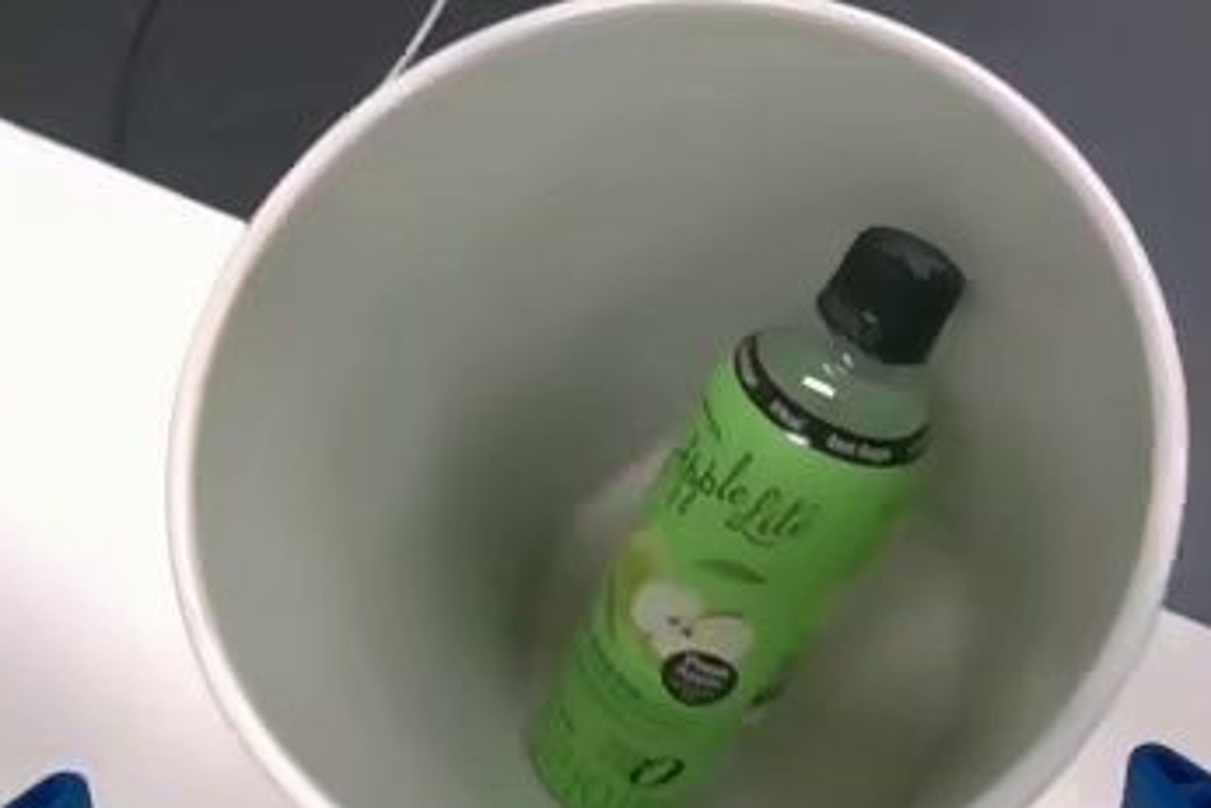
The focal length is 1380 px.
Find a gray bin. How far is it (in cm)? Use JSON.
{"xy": [421, 323], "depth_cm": 37.1}
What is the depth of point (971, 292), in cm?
35.3
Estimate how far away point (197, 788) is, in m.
0.502
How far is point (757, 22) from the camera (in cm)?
31.3
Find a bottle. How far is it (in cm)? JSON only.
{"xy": [729, 564], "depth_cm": 36.2}
